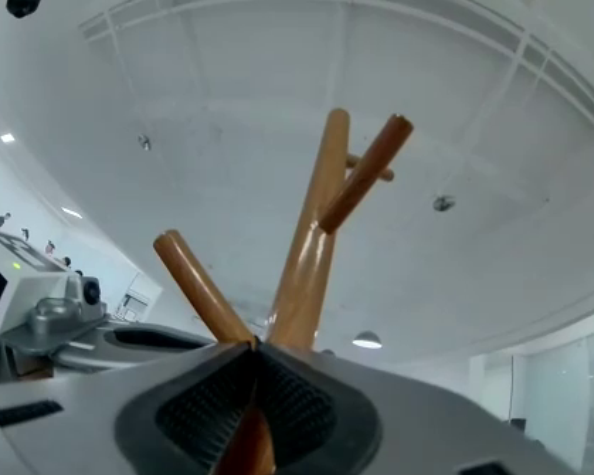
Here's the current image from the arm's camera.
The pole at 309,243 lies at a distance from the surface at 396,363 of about 6.1 m.
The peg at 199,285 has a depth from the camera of 0.1 m.
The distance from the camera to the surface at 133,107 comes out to 2.1 m.
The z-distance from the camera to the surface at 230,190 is 3.1 m.
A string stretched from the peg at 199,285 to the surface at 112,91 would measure 3.3 m.
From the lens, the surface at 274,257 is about 4.3 m away.
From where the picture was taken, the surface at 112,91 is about 1.7 m away.
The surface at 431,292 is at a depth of 3.8 m.
